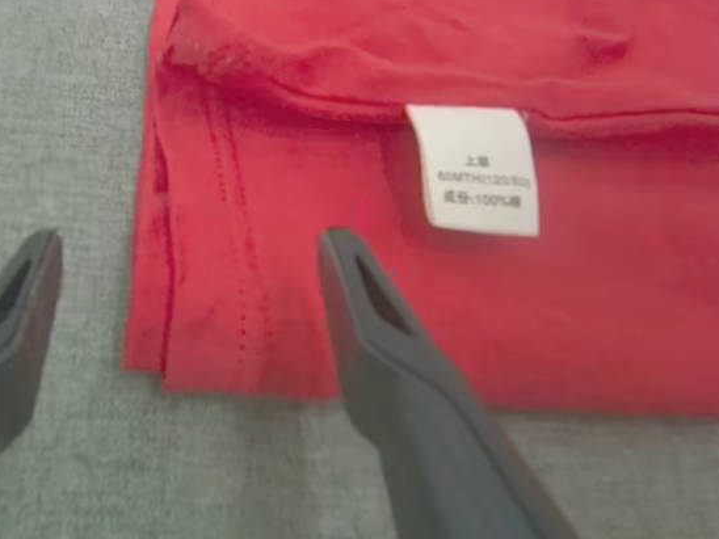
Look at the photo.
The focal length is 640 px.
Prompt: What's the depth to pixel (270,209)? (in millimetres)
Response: 144

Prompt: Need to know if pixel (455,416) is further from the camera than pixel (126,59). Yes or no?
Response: no

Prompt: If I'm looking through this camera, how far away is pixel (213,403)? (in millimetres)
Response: 119

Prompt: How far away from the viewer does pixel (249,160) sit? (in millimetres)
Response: 149

